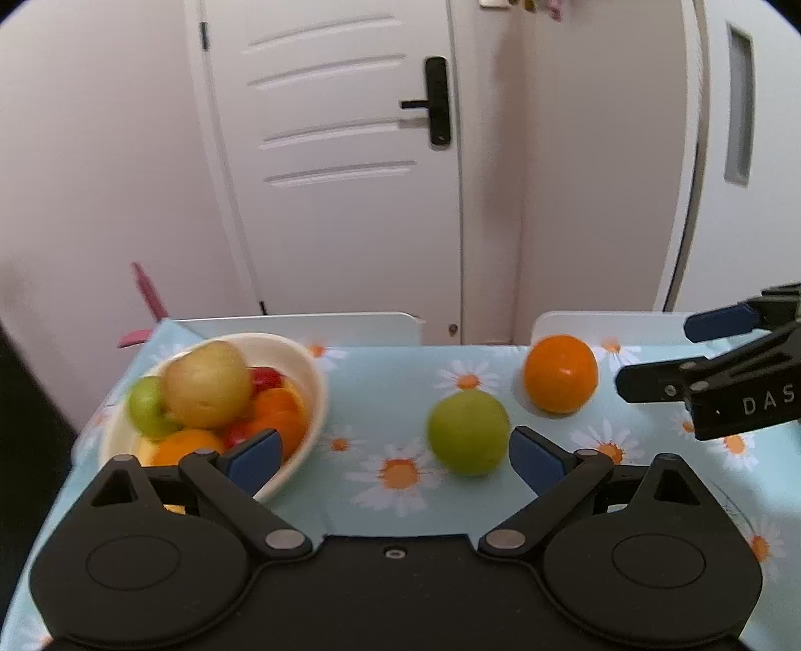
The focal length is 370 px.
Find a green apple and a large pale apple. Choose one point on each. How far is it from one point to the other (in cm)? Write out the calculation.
Green apple: at (468, 425), depth ≈ 21.7 cm
Large pale apple: at (207, 387), depth ≈ 22.6 cm
Gap in the image plane ≈ 17.1 cm
Depth gap = 22.6 - 21.7 = 0.9 cm
Total distance = √(gap in the image plane² + depth gap²) = √(17.1² + 0.9²) = 17.1 cm
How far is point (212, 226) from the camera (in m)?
1.119
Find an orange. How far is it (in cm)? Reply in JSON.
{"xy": [560, 369], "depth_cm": 25.3}
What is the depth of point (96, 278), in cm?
64.3
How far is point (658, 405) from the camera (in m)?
0.260
